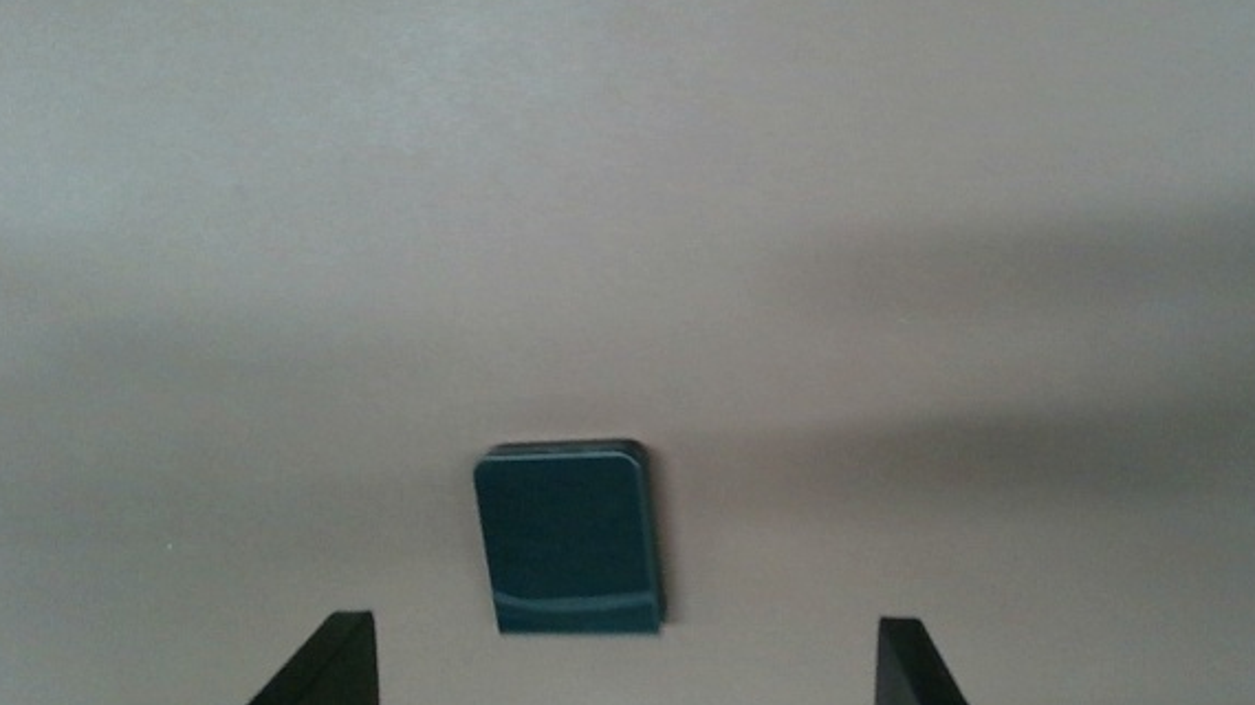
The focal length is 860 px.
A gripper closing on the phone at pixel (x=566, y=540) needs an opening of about 7.5 centimetres.
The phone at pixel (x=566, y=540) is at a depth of 35.6 centimetres.
